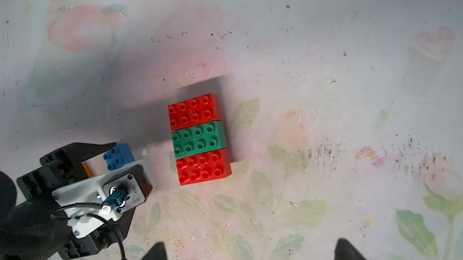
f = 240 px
**Suppose wrapping paper unrolled sideways across the frame reached the blue lego brick at pixel (117, 157) first and the green brick at pixel (201, 138) second. Which edge, right or left, did it start at?**
left

**Does the blue lego brick at pixel (117, 157) sit sideways between the green brick at pixel (201, 138) and the image's right edge?**
no

